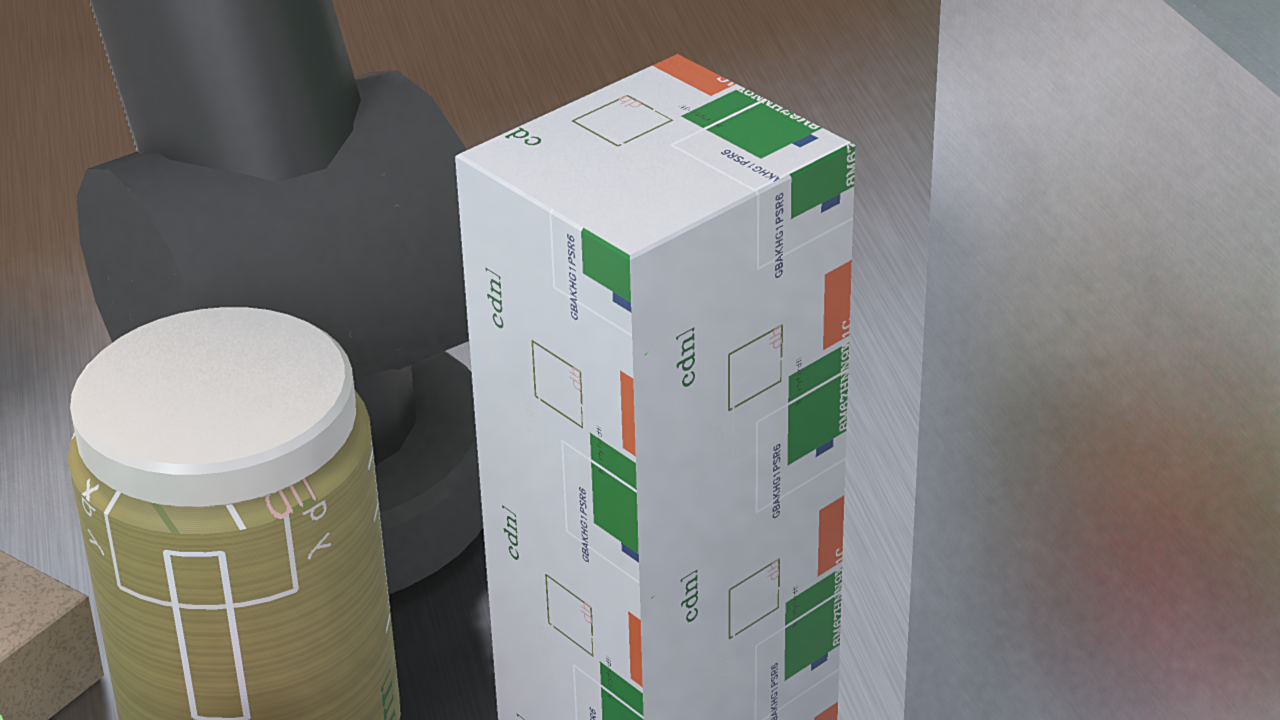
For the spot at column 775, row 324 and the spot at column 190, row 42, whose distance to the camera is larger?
spot at column 190, row 42
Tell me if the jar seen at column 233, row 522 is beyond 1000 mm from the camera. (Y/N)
N
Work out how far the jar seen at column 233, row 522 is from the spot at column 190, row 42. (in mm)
165
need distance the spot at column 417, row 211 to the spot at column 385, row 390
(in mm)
69
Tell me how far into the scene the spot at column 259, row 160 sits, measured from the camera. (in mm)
780
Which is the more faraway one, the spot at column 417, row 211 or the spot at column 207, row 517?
spot at column 417, row 211
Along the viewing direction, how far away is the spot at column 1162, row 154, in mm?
444
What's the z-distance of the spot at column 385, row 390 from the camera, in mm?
831
